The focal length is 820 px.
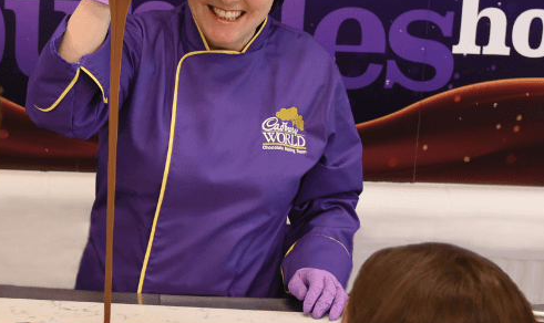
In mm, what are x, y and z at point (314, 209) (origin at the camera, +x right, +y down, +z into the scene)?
(100, 115, 1982)

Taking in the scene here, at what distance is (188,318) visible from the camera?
1574mm

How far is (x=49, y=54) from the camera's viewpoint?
1.71 meters

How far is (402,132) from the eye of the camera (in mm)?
3223

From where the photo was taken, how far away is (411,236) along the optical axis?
3.24 m

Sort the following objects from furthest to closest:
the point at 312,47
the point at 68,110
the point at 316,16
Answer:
1. the point at 316,16
2. the point at 312,47
3. the point at 68,110

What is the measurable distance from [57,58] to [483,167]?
6.84 feet

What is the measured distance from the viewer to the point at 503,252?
3.28m

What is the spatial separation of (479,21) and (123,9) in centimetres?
197

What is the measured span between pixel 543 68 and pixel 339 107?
4.73 ft

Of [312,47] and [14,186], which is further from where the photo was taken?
[14,186]

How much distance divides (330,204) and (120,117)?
0.54 m

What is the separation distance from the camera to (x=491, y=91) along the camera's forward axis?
10.6 feet

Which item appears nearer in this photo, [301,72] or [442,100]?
[301,72]

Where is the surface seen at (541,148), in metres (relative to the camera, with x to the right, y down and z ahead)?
(1.06, -0.05, 3.31)

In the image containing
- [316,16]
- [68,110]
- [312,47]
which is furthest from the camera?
[316,16]

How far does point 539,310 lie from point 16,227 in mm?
2110

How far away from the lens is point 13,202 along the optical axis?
312 cm

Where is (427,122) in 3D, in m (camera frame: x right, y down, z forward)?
(0.60, -0.15, 3.22)

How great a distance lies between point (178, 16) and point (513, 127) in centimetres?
171

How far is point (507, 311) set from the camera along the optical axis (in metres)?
0.89

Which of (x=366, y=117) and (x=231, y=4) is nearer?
(x=231, y=4)

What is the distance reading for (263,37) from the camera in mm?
2044
